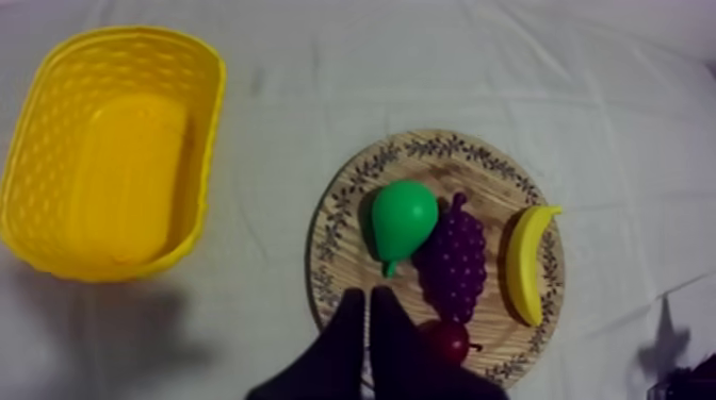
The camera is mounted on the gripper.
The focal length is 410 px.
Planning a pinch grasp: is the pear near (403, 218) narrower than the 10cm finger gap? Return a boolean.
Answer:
True
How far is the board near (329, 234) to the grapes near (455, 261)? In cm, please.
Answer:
13.2cm.
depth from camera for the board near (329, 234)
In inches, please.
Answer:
16.7in.
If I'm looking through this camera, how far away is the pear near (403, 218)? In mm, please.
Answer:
396mm.
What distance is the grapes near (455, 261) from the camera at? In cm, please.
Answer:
41.0cm.
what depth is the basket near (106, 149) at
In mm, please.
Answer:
388mm.
